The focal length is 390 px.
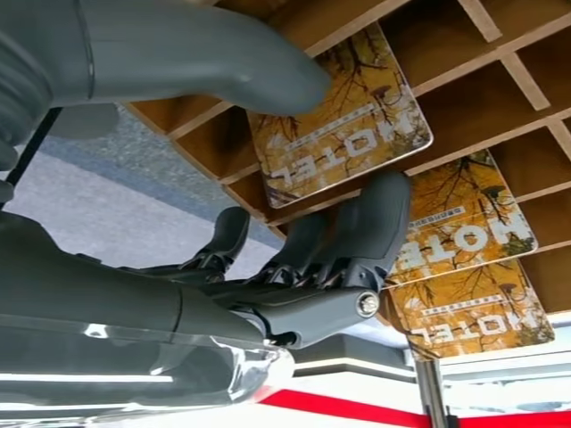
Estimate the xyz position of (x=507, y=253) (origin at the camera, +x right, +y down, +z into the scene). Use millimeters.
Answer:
(80, 14, 134)

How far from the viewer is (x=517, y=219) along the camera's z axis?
0.14 m

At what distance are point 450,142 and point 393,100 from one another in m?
0.03

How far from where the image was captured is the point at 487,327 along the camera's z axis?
6.55 inches

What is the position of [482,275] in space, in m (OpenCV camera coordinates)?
(0.091, 0.028, 0.172)

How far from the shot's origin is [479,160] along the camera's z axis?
15.0 cm

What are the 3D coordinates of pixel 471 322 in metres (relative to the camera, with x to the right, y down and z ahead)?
(0.085, 0.050, 0.170)

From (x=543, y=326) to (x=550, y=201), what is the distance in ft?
0.17

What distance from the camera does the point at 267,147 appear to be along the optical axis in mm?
151

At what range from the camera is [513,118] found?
4.95 inches

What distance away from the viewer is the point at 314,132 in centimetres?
14.0

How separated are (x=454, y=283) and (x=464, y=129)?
77 millimetres

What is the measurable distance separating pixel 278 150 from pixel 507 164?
0.299 ft

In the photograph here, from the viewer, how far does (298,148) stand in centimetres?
14.3

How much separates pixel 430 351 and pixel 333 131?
0.380ft

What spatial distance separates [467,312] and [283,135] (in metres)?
0.12

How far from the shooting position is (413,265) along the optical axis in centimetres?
15.1

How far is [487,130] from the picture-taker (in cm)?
12.9
